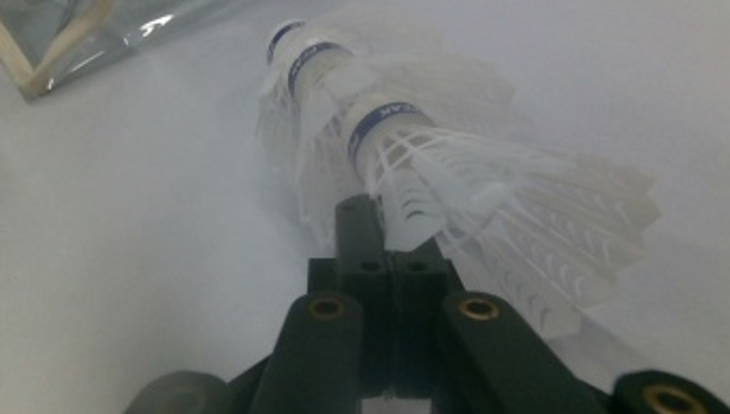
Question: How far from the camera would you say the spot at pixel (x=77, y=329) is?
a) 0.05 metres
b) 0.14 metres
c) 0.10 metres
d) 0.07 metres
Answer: b) 0.14 metres

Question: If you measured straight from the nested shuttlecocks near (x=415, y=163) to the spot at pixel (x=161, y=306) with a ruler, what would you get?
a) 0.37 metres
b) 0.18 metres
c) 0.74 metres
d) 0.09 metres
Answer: d) 0.09 metres

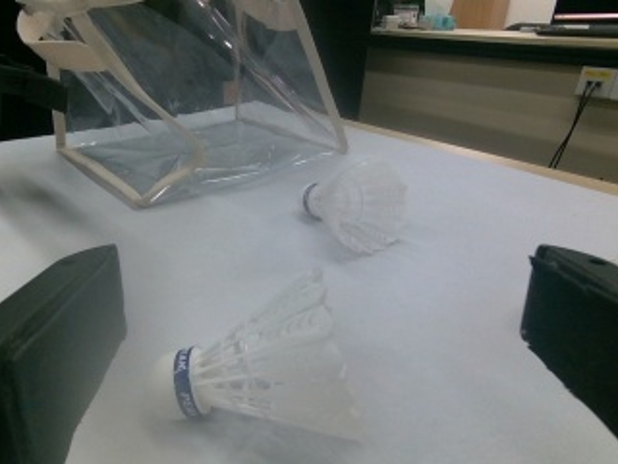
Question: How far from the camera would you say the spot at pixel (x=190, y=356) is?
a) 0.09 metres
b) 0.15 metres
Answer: b) 0.15 metres

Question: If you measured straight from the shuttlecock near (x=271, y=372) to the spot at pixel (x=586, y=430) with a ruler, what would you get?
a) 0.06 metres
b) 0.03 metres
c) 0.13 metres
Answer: c) 0.13 metres

